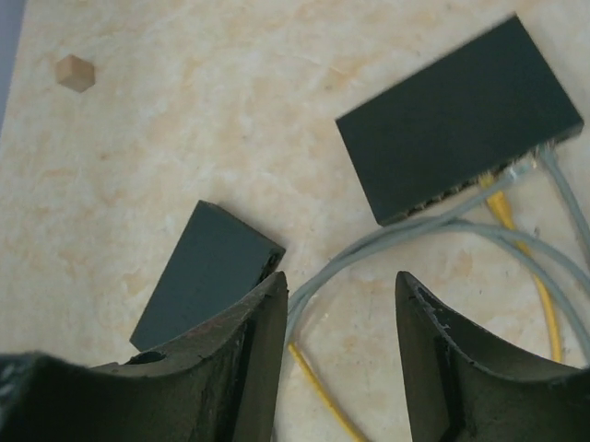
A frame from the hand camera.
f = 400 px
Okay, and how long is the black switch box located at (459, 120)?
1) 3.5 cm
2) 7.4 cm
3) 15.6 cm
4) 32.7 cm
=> 3)
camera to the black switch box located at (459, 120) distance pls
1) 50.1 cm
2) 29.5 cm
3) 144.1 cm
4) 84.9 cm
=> 2)
